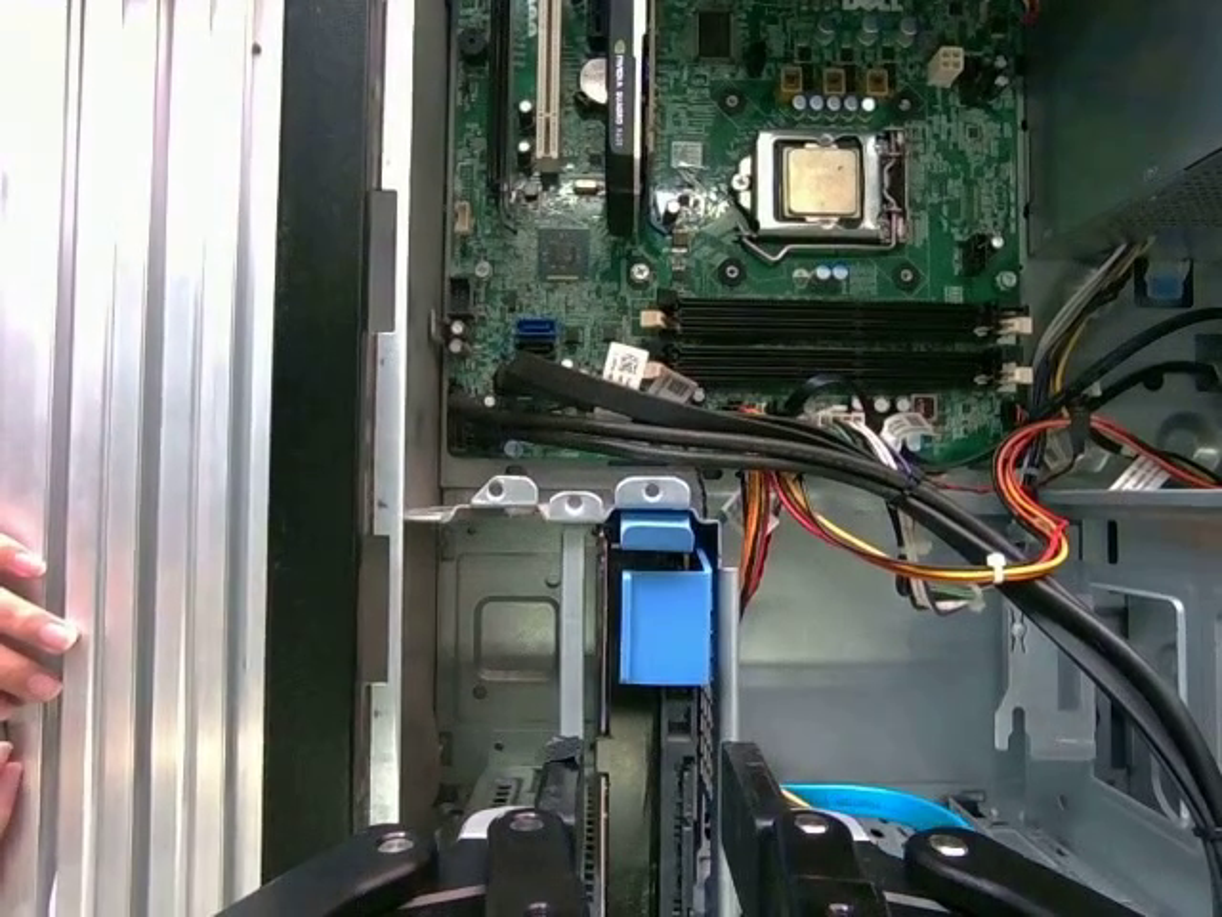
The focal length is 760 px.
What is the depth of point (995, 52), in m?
0.327
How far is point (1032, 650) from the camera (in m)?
0.273
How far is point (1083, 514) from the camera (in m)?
0.282
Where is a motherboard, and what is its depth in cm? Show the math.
Pixel: (753, 199)
Opposite edges: (449, 231), (1020, 231)
Size in pixels = 1020 − 449 = 571 px
True size ≈ 24.5 cm
Distance = focal length × true size / size in pixels = 760 × 24.5 / 571 = 32.6 cm
